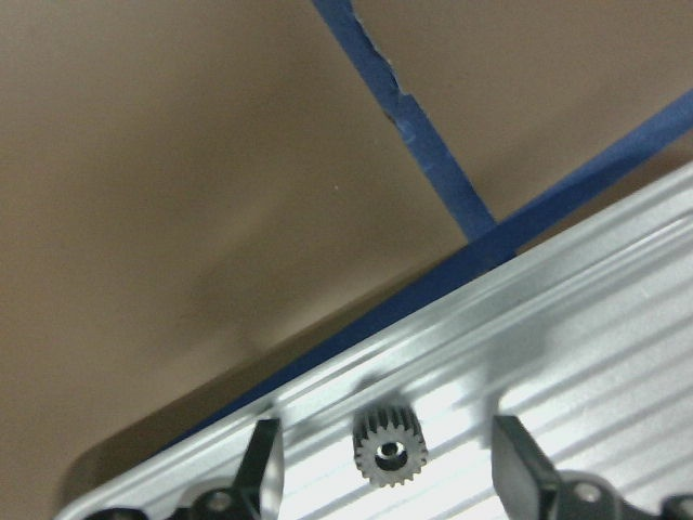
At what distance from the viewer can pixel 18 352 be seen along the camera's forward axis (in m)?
0.16

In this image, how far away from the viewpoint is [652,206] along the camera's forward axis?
5.64 inches

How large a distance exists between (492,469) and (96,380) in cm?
12.9

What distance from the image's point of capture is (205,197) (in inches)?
6.07

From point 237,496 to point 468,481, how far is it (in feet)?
0.26

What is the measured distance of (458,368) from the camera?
0.505 ft

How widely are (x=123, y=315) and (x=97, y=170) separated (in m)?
0.05

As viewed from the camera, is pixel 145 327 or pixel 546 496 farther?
pixel 145 327

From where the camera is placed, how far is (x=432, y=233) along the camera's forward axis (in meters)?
0.15

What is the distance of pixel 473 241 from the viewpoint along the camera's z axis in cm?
15.2

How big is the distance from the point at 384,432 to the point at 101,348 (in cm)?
9.4

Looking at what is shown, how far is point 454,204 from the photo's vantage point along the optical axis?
0.498 feet

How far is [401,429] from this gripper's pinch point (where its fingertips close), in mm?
20

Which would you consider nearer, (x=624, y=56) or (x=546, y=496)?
(x=546, y=496)

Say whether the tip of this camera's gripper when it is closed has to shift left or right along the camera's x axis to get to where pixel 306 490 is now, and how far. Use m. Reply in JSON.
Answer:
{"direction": "left", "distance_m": 0.025}

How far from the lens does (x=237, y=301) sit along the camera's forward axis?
15.7 cm

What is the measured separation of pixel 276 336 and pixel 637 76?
13.3 cm

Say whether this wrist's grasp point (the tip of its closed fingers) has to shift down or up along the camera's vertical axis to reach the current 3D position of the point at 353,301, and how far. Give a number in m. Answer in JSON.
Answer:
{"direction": "up", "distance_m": 0.046}

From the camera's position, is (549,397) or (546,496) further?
(549,397)

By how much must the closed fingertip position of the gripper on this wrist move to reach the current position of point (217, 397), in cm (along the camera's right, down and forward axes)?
(-5.4, -1.5, 0.1)

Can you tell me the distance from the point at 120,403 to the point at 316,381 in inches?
2.66

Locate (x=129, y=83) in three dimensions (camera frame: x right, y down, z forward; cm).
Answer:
(-6.8, -5.3, 15.2)

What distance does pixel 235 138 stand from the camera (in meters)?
0.15

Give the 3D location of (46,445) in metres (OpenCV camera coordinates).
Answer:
(-0.101, 0.062, 0.164)

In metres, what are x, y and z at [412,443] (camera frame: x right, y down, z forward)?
(0.017, 0.054, 0.144)
